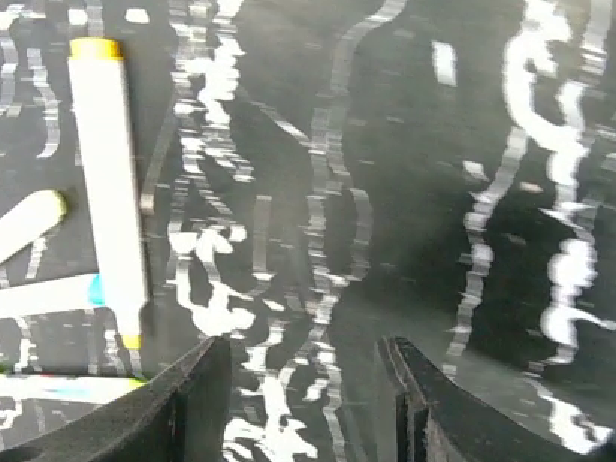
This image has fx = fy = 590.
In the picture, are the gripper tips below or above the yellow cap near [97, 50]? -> The gripper tips appear below the yellow cap near [97, 50] in the picture.
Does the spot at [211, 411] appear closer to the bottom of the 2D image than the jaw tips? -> Yes.
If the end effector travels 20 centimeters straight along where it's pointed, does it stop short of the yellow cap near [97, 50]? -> no
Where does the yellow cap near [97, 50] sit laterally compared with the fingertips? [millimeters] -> Close to 68 millimeters left.
